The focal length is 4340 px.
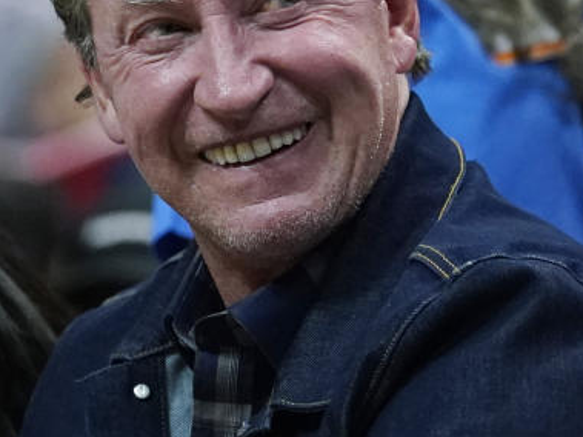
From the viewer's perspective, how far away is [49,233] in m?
7.71

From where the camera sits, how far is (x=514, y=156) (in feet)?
16.4

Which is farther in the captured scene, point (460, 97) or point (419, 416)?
point (460, 97)

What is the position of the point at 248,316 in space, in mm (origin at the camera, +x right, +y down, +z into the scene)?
(-39, 88, 3901)

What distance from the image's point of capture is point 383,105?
397cm

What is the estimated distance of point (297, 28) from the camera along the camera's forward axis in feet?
12.8

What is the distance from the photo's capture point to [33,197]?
7764 millimetres

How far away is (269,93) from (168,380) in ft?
1.16

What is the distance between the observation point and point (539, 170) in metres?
5.03

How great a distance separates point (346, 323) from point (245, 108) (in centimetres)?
23

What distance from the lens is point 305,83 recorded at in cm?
391

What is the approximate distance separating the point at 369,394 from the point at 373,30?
0.51m

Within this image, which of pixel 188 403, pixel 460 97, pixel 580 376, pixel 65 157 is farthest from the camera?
pixel 65 157

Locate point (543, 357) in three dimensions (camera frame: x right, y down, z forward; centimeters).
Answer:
(20, 11, 349)

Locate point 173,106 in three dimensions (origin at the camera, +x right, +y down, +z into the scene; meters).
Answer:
(-0.11, -0.10, 3.96)

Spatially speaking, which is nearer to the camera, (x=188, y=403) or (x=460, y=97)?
(x=188, y=403)

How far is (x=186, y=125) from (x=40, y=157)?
25.3ft

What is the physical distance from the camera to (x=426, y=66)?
4.38 meters

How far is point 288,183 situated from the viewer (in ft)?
12.8

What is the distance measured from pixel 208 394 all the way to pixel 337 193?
0.25 metres

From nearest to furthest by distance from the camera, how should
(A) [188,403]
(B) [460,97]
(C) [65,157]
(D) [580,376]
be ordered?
(D) [580,376] < (A) [188,403] < (B) [460,97] < (C) [65,157]

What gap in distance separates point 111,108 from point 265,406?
0.50 m

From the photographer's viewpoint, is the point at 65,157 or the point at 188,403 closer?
the point at 188,403
